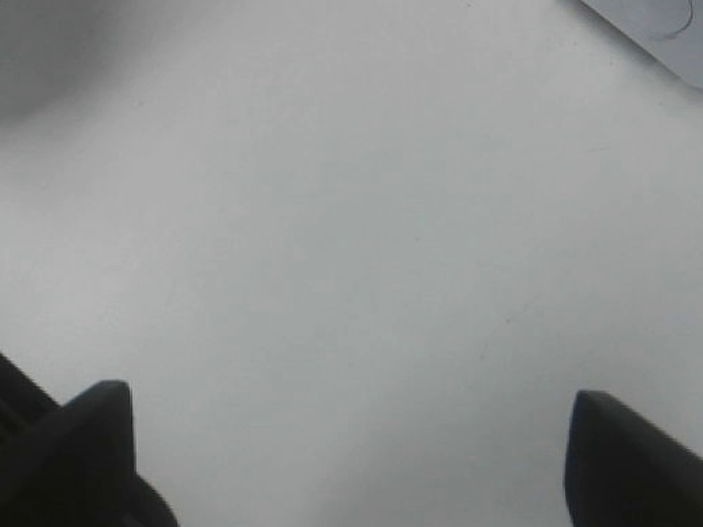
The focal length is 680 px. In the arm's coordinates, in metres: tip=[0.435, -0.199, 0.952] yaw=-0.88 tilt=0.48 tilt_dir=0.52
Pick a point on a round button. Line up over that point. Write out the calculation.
Round button: pixel (649, 7)
Going straight down, the gripper lands at: (319, 389)
Offset right in the picture ≈ 0.147 m
Offset up in the picture ≈ 0.175 m
Picture right, in the arm's axes = (cos(yaw), sin(yaw)) = (cos(-0.88), sin(-0.88)) = (0.637, -0.771)
Picture up, in the arm's axes = (-sin(yaw), cos(yaw)) = (0.771, 0.637)
Move = offset right * picture right + offset up * picture up = 0.147 * (0.637, -0.771) + 0.175 * (0.771, 0.637) = (0.229, -0.002) m
New position = tip + move = (0.435, -0.199) + (0.229, -0.002) = (0.664, -0.201) m
Distance to move = sqrt(0.229^2 + (-0.002)^2) = 0.229 m
Lined up before moving (within 0.02 m)? 0.229 >= 0.02, so no
